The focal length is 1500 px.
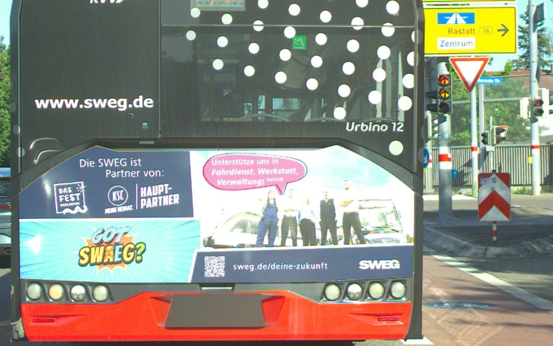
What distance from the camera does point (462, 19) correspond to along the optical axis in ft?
101

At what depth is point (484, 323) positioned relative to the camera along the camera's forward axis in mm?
13925

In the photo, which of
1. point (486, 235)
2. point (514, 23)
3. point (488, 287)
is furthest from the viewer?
point (514, 23)

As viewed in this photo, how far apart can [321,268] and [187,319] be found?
0.89 metres

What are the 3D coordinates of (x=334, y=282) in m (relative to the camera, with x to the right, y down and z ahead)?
(0.35, 0.66, 9.06)

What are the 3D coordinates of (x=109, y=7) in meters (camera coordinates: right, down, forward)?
(-1.01, -0.99, 9.01)

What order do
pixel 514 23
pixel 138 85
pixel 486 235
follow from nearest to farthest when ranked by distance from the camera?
pixel 138 85, pixel 486 235, pixel 514 23

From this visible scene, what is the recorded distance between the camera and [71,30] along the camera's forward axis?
9.05 meters

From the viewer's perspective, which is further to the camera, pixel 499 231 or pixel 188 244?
pixel 499 231

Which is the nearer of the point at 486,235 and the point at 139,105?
the point at 139,105

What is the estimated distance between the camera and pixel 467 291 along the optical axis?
17167 mm

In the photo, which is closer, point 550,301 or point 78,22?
point 78,22

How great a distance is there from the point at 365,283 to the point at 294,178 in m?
0.76

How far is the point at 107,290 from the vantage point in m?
9.08

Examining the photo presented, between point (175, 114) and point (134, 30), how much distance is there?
1.83 ft

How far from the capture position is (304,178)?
905cm

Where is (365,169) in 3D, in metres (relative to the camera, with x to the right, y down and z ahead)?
(0.54, -0.02, 9.09)

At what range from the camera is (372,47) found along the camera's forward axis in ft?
30.0

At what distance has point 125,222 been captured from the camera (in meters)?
9.07

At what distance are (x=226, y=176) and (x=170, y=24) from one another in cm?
104

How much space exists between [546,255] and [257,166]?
14.5m

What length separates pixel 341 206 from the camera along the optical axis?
9067 mm

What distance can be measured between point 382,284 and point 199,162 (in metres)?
1.34
